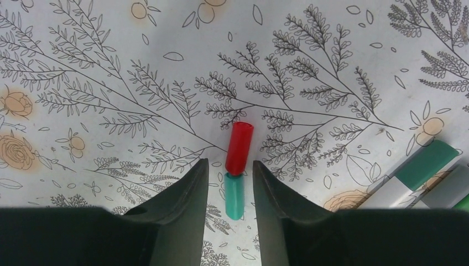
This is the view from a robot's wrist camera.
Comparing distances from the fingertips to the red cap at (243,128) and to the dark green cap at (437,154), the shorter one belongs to the red cap.
